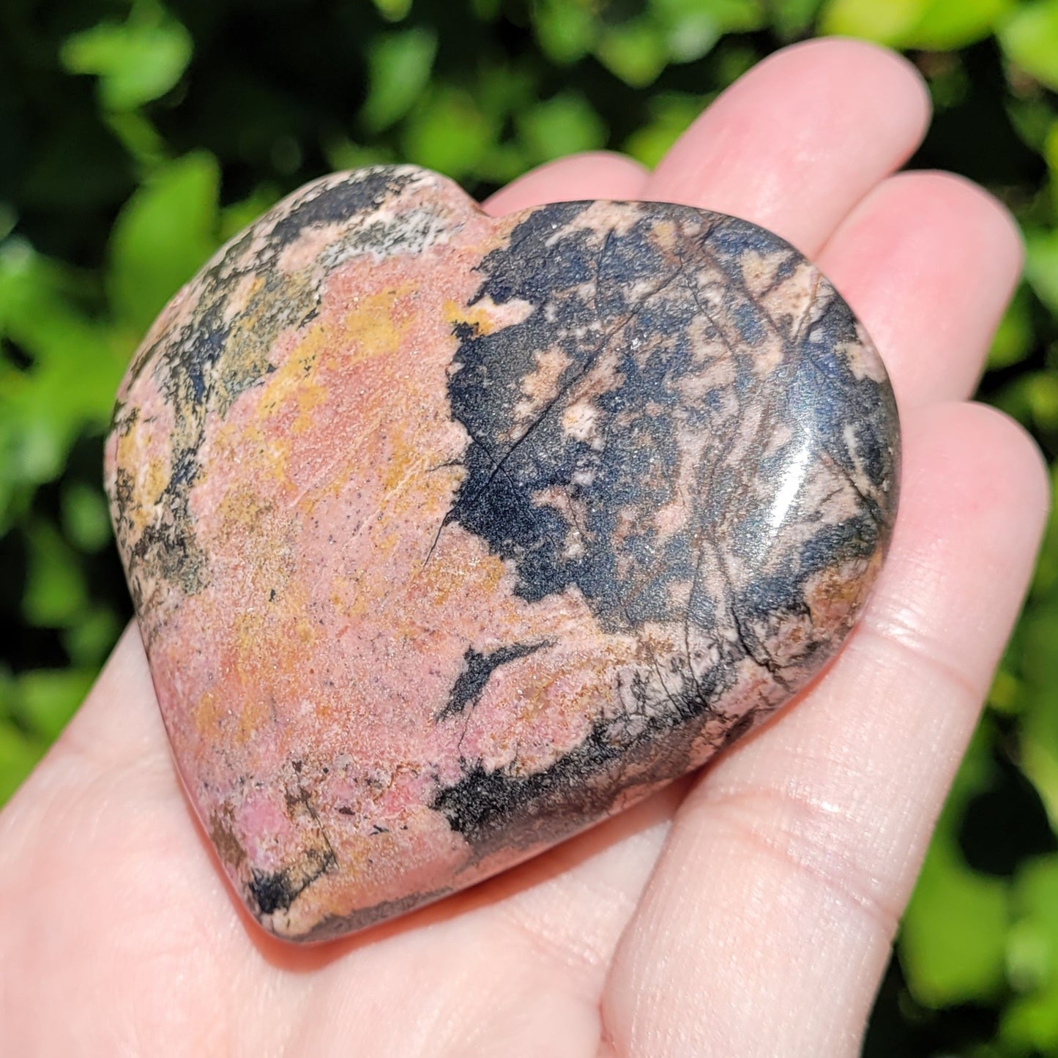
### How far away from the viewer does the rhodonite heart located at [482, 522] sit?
13.6 cm.

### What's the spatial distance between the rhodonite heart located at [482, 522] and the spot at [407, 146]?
4.8 cm.

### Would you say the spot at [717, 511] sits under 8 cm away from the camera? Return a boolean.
False

